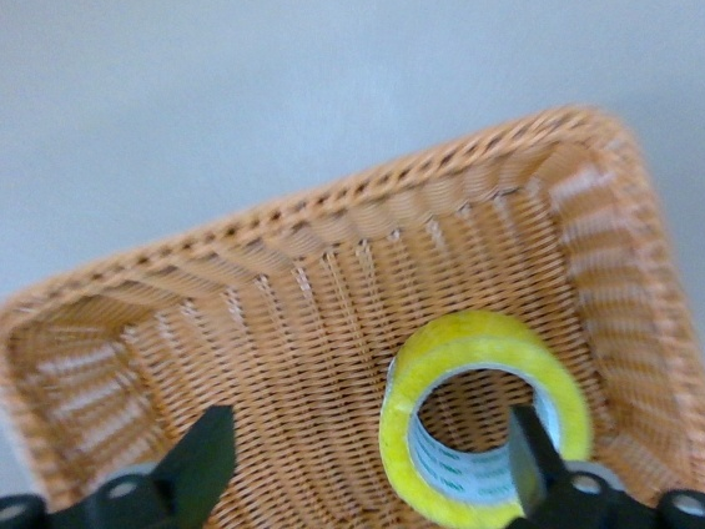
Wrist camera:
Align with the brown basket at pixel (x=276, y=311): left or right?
My answer: left.
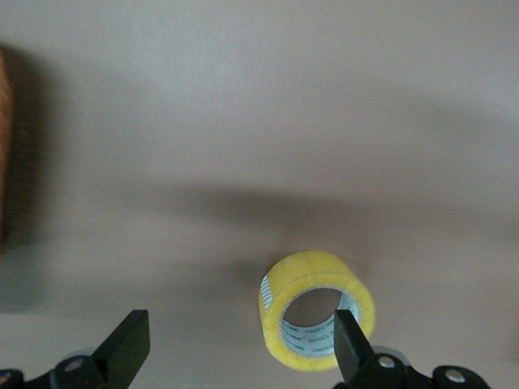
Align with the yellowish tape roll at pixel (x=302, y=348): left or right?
My answer: right.
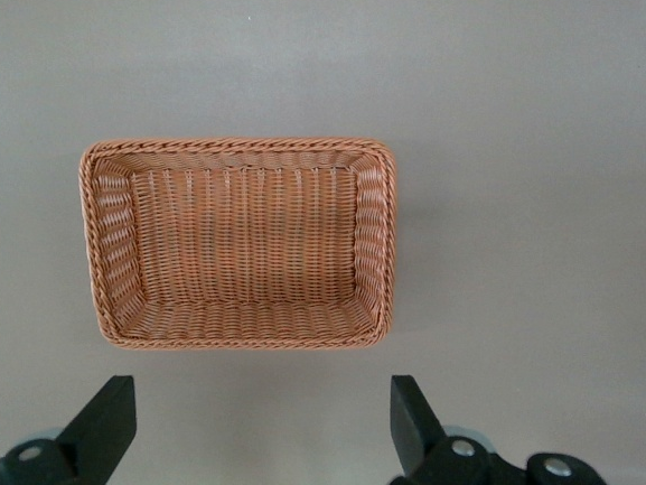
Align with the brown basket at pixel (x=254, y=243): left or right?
My answer: left.
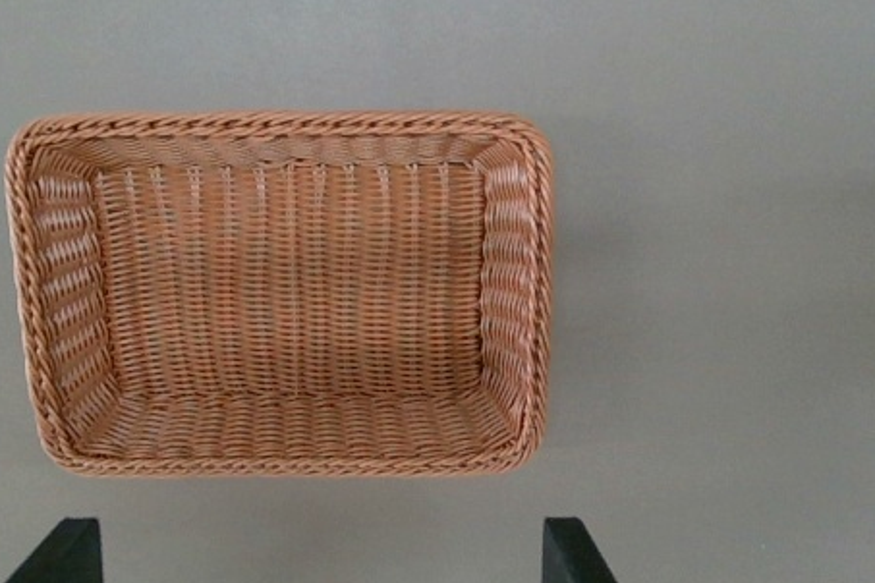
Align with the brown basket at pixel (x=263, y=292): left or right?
My answer: left.
